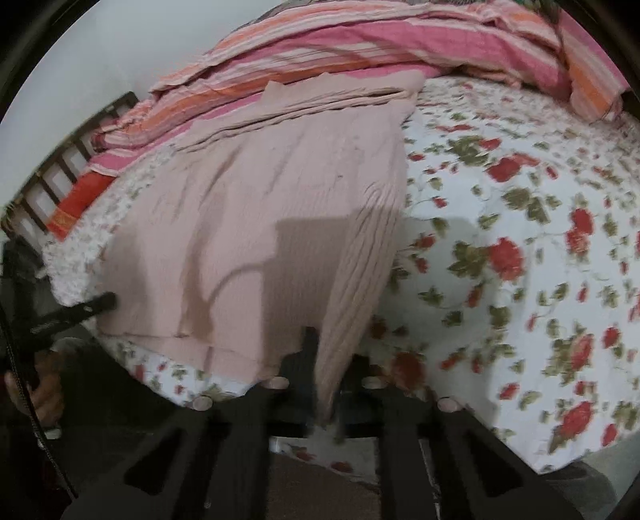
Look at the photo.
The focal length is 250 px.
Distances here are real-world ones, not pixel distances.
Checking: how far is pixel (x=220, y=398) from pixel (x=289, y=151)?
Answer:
19.1 cm.
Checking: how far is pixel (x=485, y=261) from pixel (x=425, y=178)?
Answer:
6.0 cm.
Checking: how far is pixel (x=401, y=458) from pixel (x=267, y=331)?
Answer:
9.6 cm.
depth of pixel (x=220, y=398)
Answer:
12.7 cm.
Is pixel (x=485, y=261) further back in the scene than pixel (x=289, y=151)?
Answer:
No.
